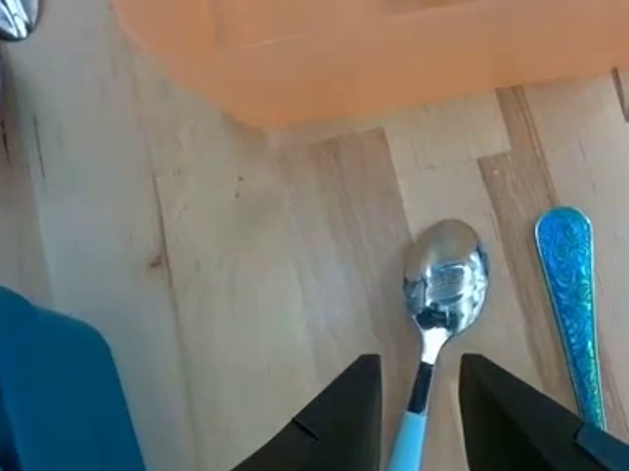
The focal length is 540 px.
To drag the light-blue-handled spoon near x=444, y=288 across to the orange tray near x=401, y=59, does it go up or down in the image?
up

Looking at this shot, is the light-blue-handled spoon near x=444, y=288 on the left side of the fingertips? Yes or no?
no

